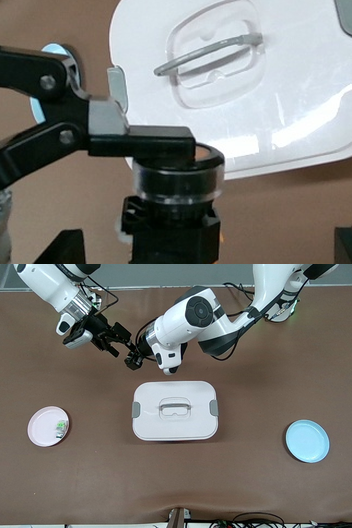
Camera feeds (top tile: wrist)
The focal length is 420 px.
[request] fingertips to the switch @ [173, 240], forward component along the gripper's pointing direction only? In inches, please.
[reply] 2.0in
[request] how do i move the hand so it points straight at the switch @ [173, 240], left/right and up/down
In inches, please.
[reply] 0.9in to the left; 1.1in down
